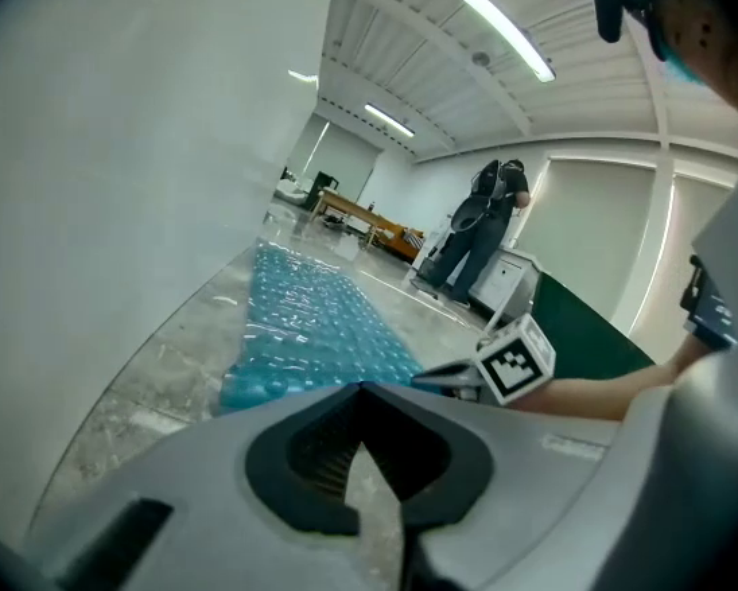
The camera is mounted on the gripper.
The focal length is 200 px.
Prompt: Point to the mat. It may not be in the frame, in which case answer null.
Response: (307,322)

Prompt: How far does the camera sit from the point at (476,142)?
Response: Around 10.7 feet

